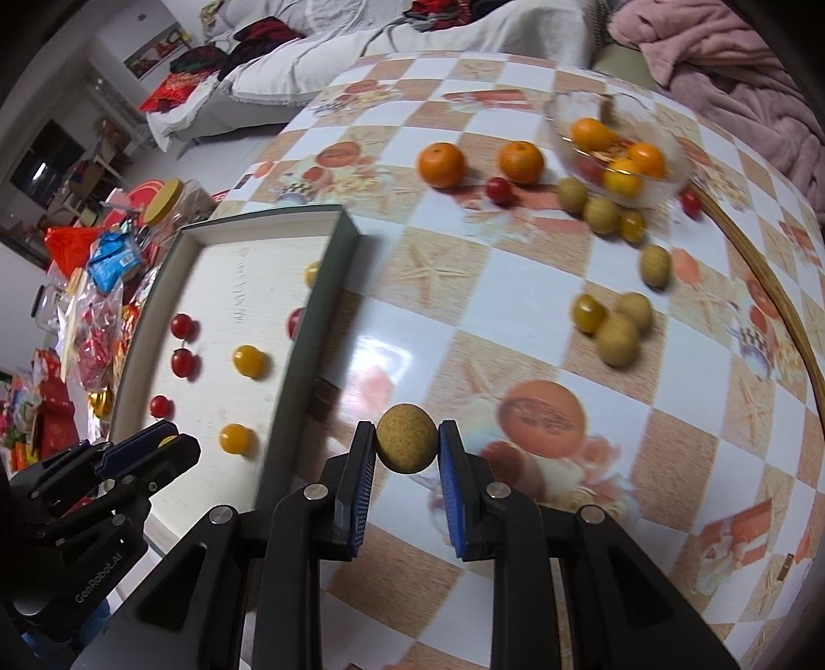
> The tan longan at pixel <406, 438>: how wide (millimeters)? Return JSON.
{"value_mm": 22}
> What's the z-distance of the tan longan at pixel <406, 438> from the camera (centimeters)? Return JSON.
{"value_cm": 10.8}
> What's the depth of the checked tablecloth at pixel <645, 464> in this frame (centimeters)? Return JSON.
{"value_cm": 13.5}
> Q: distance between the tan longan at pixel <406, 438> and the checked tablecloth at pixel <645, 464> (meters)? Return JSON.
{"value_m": 0.145}
